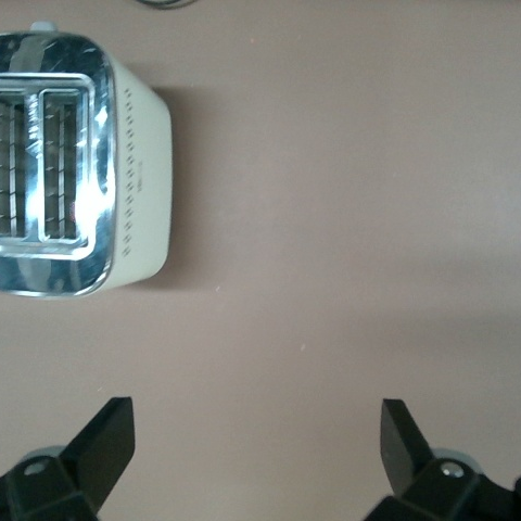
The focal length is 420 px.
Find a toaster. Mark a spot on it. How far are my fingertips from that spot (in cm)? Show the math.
Where the fingertips would meet: pixel (257, 424), depth: about 16.4 cm
Toaster: pixel (66, 135), depth: about 42.1 cm
Ahead = object depth - fingertip depth = 42.1 - 16.4 = 25.7 cm
Right of the fingertips: about -20.8 cm
Down from the fingertips: about -19.3 cm
Straight-line distance = sqrt(ahead^2 + right^2 + down^2) = sqrt(25.7^2 + (-20.8)^2 + (-19.3)^2) = 38.3 cm
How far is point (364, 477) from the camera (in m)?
0.575
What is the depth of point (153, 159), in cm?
47.6
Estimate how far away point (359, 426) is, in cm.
57.1
